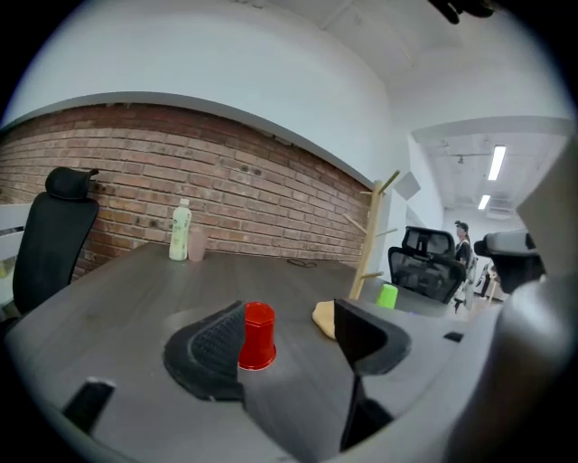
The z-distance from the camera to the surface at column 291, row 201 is 80.0 cm.
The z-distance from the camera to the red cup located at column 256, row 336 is 14.6 cm.
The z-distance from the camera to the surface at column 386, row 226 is 103.3 cm.
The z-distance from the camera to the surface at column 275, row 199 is 75.2 cm.
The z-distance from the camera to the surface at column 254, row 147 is 66.0 cm.
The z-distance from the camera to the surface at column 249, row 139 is 64.2 cm.
